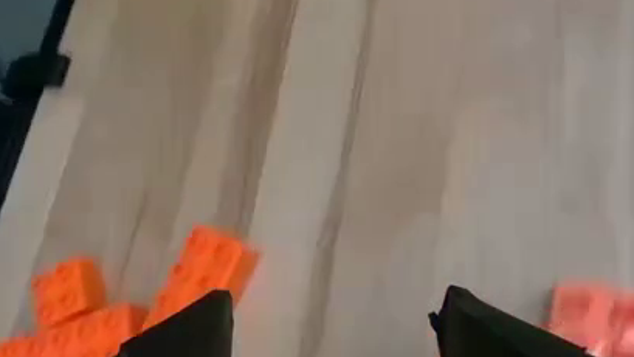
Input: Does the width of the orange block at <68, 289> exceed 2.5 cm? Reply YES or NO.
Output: YES
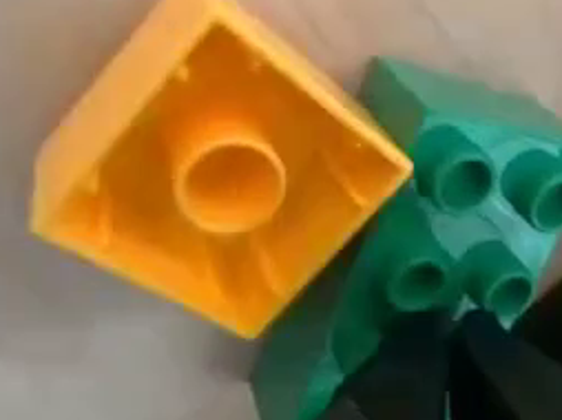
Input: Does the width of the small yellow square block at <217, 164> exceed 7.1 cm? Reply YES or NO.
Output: NO
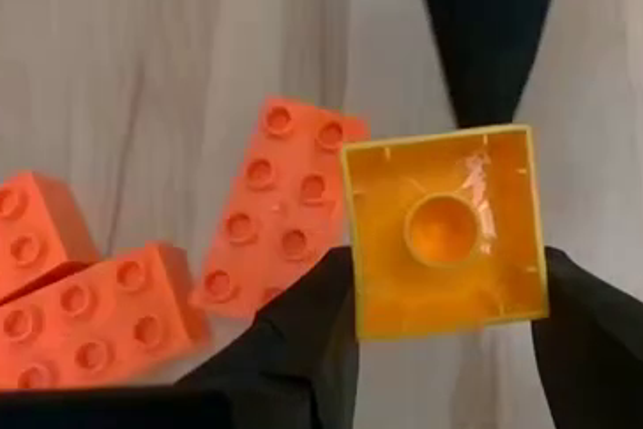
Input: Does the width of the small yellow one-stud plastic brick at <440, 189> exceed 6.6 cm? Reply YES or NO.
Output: NO
